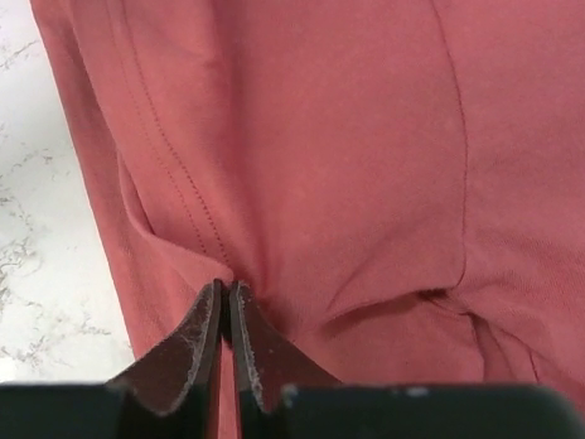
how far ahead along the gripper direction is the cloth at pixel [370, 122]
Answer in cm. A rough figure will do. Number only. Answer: 6
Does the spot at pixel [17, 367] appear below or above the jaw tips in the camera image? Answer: below
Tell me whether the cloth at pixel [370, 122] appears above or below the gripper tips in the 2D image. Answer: above
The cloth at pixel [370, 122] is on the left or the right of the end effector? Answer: right
